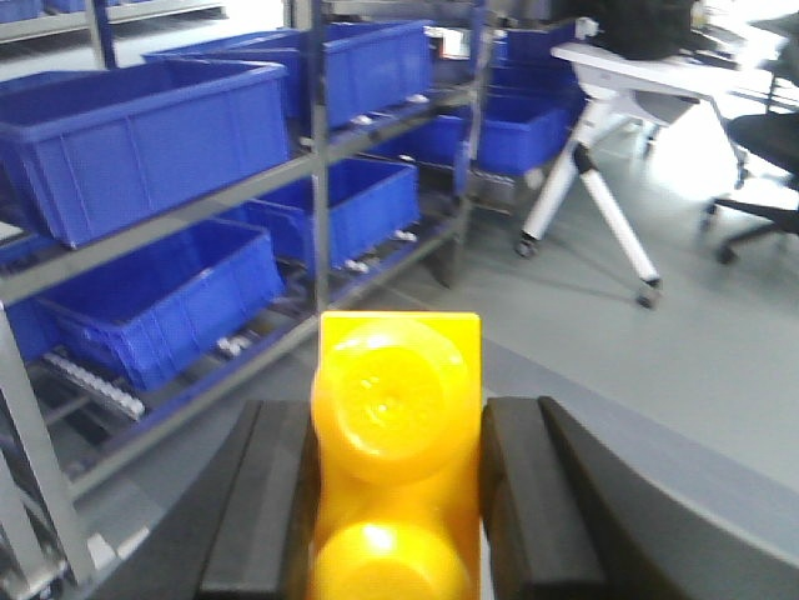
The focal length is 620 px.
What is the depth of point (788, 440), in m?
1.564
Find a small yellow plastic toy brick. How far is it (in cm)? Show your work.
Location: (397, 375)
Edge pixels: (321, 455), (477, 456)
Size in pixels = √((477 − 321)² + (456 − 455)²) = 156 px
True size ≈ 2.5 cm
Depth = focal length × true size / size in pixels = 620 × 2.5 / 156 = 9.9 cm
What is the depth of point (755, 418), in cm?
162.6
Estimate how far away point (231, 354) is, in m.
1.328
